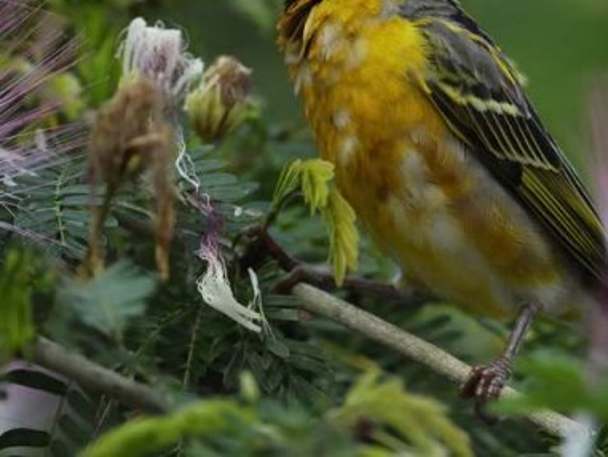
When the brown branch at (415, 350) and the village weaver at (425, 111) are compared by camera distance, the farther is the village weaver.
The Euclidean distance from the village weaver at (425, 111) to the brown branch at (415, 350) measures 0.098 m.
